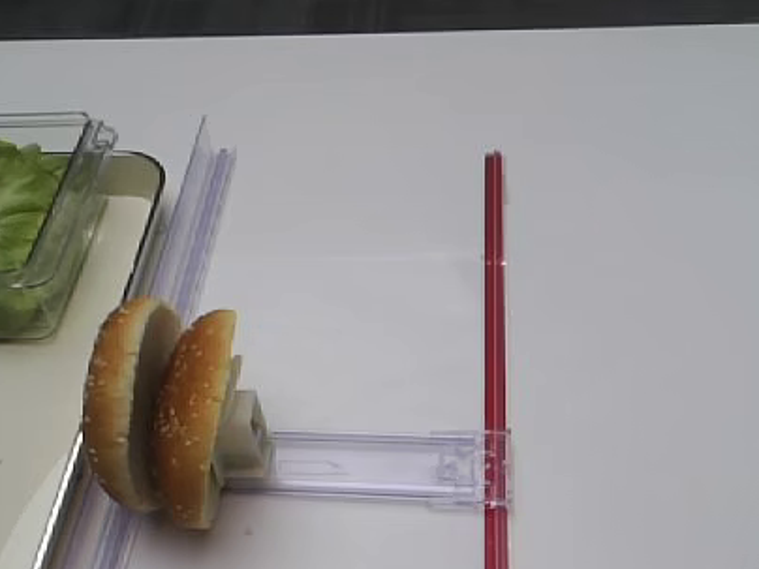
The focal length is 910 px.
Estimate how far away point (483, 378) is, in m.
0.442
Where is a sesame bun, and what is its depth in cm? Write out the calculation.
Pixel: (138, 337)
Edges: (116, 501), (138, 299)
Size in pixels = √((138 - 116)² + (501 - 299)²) = 203 px
Actual size ≈ 7.9 cm
Depth = focal length × actual size / size in pixels = 910 × 7.9 / 203 = 35.4 cm
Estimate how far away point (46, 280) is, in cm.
47.0
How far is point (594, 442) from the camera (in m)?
0.415
